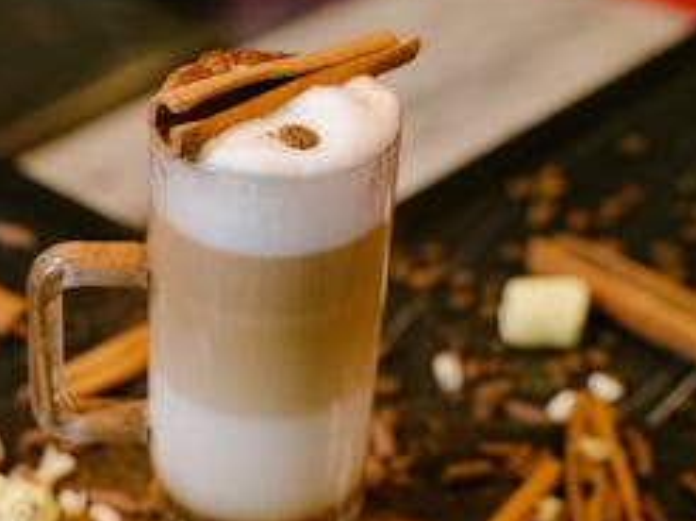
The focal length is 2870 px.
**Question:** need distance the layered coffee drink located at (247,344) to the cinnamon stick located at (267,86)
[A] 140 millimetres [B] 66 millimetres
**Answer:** B

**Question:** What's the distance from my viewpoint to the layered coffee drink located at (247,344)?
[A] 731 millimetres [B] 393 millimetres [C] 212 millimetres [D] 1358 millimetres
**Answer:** A

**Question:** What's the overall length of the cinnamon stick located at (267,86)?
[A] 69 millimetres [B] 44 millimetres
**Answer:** A

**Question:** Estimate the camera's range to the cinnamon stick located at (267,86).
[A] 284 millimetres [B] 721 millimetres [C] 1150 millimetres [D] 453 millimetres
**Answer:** B

